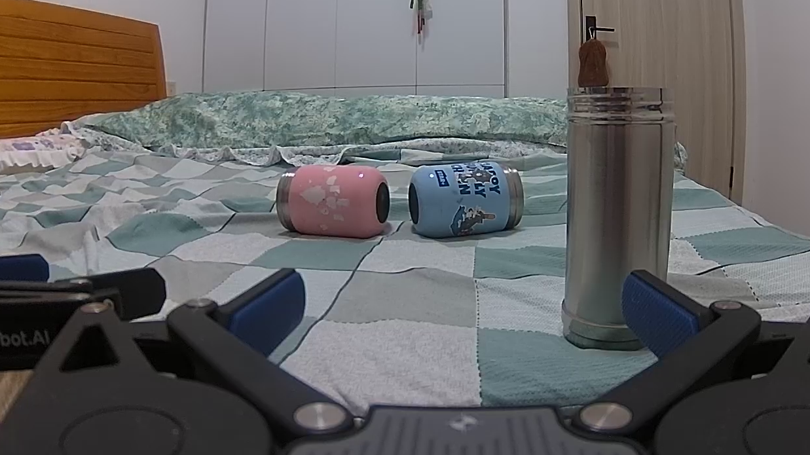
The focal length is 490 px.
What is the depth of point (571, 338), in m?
0.267
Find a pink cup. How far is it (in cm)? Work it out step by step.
Location: (332, 200)
Edges: (276, 201), (389, 201)
Size in pixels = 389 - 276 = 113 px
Actual size ≈ 12.7 cm
Depth = focal length · actual size / size in pixels = 490 · 12.7 / 113 = 55.1 cm
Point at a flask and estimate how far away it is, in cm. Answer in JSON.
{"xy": [615, 215], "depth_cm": 24.9}
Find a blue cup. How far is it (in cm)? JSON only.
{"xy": [465, 199], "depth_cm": 51.4}
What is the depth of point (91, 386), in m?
0.048
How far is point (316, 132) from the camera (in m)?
1.216
